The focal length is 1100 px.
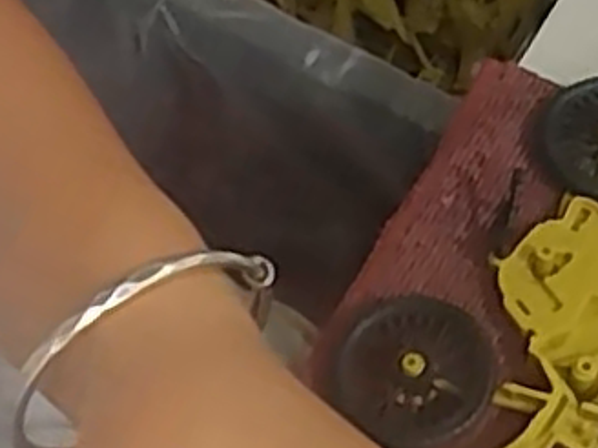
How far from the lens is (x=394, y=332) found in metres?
0.266

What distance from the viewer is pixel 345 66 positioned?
1.406ft

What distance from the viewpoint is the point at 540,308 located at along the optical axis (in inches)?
10.34

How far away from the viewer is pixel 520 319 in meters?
0.263
